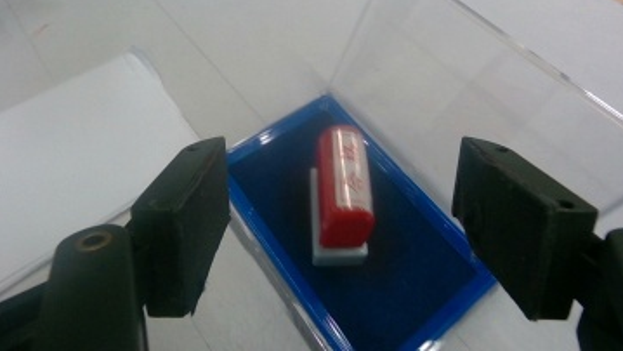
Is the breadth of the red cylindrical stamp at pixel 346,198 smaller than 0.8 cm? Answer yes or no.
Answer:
no
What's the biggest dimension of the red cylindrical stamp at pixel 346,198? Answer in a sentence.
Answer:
From one end to the other, the red cylindrical stamp at pixel 346,198 is roughly 5.0 cm.
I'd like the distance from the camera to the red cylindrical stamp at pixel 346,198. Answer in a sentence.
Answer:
The image puts the red cylindrical stamp at pixel 346,198 at a depth of 13.4 cm.
